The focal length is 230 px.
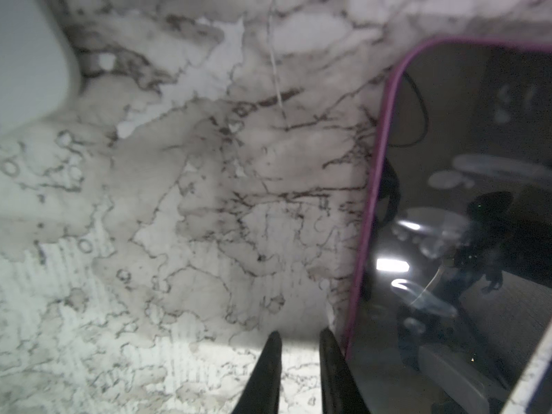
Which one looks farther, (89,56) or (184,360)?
(184,360)

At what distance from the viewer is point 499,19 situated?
0.057 metres

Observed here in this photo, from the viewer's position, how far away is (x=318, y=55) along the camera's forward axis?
0.064 m

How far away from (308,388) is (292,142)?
0.101m

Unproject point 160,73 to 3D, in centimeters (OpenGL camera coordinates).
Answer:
(-3.2, 3.5, -7.0)

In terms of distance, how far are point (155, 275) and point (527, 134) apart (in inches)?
5.02

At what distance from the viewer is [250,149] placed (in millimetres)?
74

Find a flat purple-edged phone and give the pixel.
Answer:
(477, 215)

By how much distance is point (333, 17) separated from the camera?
0.201 ft

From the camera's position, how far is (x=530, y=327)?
3.03 inches

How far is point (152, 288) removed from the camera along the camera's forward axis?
9.3 centimetres

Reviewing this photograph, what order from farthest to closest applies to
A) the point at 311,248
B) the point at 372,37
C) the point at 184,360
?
the point at 184,360 → the point at 311,248 → the point at 372,37

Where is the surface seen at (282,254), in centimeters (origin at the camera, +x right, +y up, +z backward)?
(0.3, -1.6, -8.3)

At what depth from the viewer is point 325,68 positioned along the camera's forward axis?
6.5cm

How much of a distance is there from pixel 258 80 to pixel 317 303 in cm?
7.5

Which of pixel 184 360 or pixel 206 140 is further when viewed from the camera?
pixel 184 360

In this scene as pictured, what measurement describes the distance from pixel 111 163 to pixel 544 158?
0.429ft

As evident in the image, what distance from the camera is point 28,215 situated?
8.8cm
